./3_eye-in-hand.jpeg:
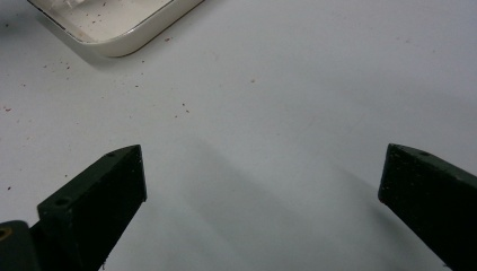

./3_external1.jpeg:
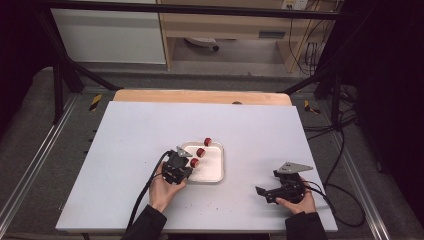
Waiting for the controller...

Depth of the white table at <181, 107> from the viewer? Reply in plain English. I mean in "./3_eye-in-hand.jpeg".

Measured from the camera, the white table at <181, 107> is 14.7 cm away.

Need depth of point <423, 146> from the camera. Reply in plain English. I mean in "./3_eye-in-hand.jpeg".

Relative to the camera, point <423, 146> sits at a depth of 11.3 cm.

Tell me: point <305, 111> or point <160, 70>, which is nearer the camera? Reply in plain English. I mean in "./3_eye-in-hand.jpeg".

Out of point <305, 111> and point <160, 70>, closest to the camera is point <305, 111>.

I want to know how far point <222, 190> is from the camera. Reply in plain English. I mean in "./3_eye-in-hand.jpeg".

Point <222, 190> is at a depth of 11.7 cm.

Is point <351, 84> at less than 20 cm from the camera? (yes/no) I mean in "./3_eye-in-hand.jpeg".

yes

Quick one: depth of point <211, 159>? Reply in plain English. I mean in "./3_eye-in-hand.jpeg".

The range from the camera to point <211, 159> is 12.6 cm.

